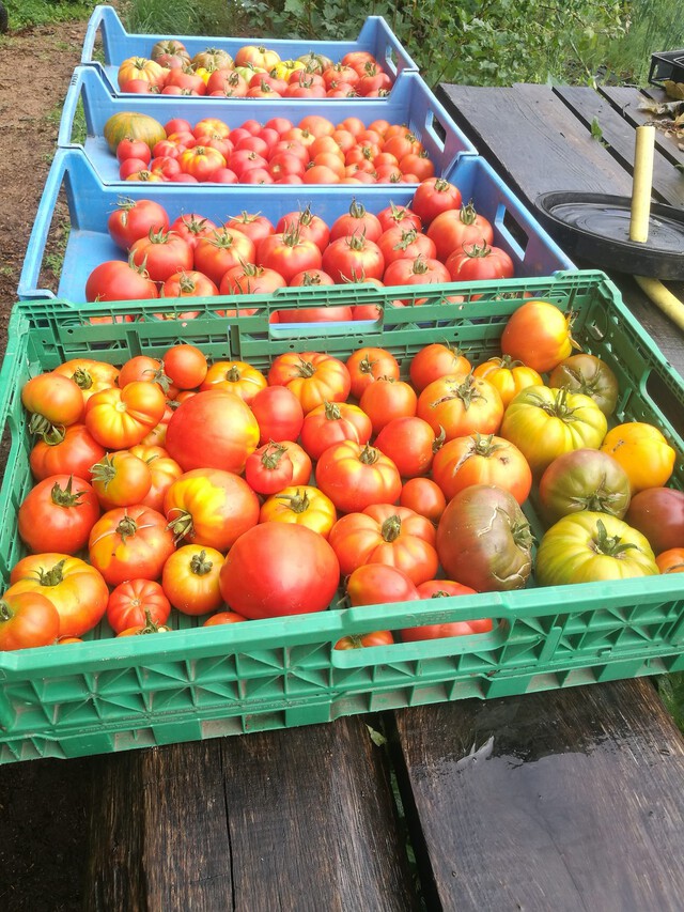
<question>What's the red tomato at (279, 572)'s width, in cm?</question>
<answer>It's about 9.2 centimeters across.</answer>
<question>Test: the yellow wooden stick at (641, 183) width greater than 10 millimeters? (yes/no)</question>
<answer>Yes</answer>
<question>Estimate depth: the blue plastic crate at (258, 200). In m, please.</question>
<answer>Close to 1.253 meters.</answer>
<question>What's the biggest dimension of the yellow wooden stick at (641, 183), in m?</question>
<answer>That's around 0.130 meters.</answer>
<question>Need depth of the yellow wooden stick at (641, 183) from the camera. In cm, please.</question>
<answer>It's 114.6 centimeters away.</answer>
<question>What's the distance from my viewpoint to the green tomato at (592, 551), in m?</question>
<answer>It's about 0.833 meters away.</answer>
